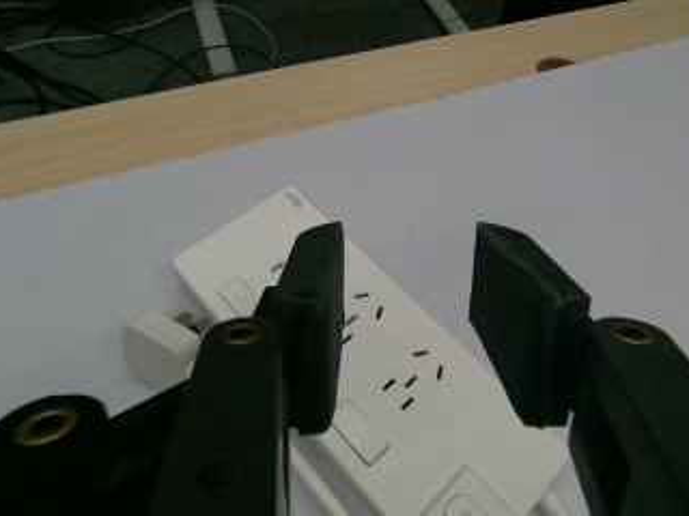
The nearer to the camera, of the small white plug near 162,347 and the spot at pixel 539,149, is the small white plug near 162,347.
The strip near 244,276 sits twenty-six centimetres from the camera.
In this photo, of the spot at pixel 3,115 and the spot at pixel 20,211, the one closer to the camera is the spot at pixel 20,211.
